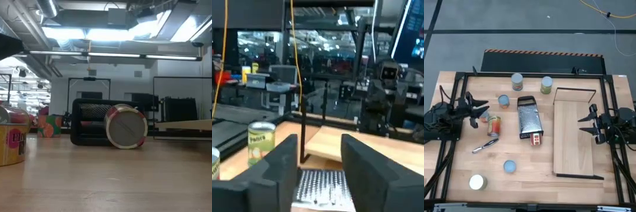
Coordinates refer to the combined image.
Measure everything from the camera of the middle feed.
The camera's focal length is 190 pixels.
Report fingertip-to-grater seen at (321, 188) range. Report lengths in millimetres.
235
